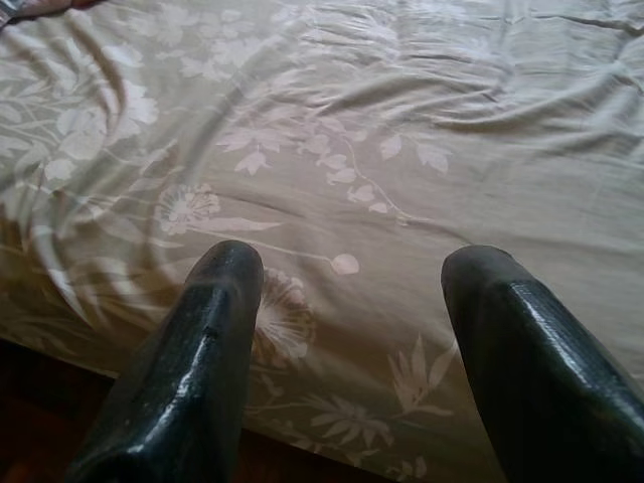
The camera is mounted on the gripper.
Camera-to-point at (135, 186) range? Answer in a sentence.

The depth is 14.8 inches.

What is the Euclidean distance between the point at (171, 138) and the point at (73, 334)? Tell me briefly.

~8.5 inches

What's the depth of the point at (199, 120) in this frame? Answer in a sentence.

That's 16.7 inches.

From this vantage point, how far off is the point at (553, 151)? Answer in a sentence.

The point at (553, 151) sits about 15.7 inches away.

What's the depth of the point at (425, 458) in this frame? Answer in a sentence.

That's 14.0 inches.

